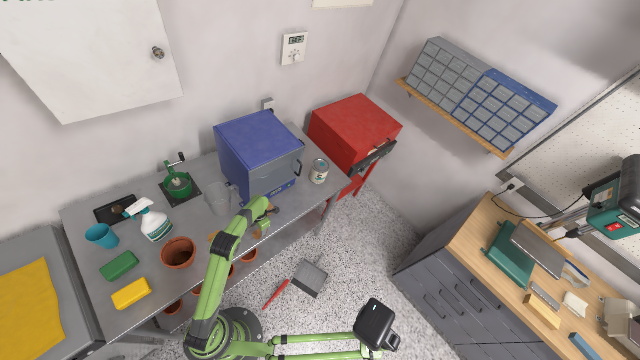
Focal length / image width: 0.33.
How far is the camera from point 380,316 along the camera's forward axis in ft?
1.725

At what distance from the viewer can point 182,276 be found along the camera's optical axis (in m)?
0.971

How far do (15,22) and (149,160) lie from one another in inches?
27.97

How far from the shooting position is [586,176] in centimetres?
129.6

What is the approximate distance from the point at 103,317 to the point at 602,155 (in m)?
2.398

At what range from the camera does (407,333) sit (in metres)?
1.855

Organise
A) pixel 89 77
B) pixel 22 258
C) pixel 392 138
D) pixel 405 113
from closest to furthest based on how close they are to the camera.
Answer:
pixel 89 77, pixel 22 258, pixel 392 138, pixel 405 113

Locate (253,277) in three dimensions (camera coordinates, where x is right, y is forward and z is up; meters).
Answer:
(-0.534, 1.851, -0.783)

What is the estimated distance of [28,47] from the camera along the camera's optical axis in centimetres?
55.2

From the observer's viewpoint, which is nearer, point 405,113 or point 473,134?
point 473,134

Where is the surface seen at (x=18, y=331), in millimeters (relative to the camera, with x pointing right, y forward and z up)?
(-1057, 808, -531)

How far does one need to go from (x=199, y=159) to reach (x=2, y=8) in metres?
0.873

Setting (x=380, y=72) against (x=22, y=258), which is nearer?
(x=22, y=258)

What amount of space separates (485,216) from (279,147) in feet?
4.754

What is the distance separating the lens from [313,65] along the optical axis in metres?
1.451

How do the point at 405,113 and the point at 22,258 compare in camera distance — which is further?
the point at 405,113

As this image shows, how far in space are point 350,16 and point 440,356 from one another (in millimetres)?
2518

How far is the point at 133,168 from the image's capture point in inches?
44.38

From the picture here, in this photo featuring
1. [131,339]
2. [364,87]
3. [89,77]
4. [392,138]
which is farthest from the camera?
[364,87]

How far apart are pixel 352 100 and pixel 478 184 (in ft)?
3.817

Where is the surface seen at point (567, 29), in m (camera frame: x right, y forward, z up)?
(1.209, 1.126, 0.735)

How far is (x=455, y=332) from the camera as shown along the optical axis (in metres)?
1.696

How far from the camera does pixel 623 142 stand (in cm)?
114.5
